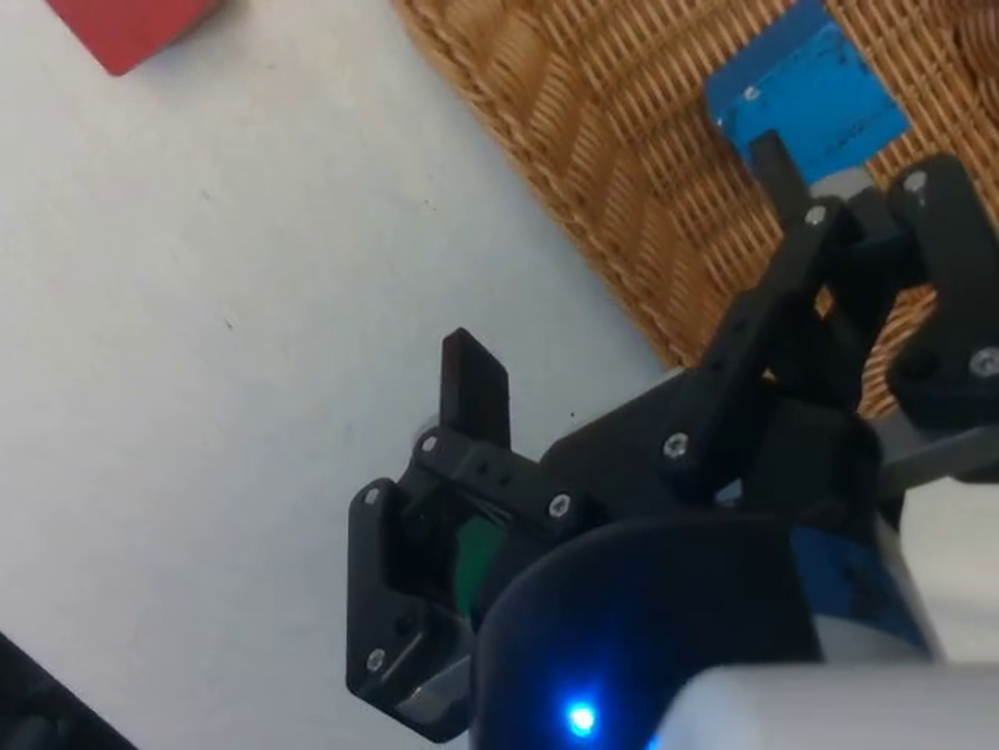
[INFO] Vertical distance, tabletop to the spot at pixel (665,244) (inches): 1.1
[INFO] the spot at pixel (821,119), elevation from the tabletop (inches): 2.6
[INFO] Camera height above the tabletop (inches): 16.0
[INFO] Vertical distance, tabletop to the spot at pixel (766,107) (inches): 2.6
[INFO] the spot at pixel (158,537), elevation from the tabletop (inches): 0.0
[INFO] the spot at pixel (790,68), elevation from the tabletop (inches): 2.5
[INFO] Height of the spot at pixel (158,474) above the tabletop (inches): 0.0
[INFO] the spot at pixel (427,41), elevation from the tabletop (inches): 2.6
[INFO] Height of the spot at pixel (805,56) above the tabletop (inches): 2.5
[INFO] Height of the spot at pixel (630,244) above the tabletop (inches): 1.9
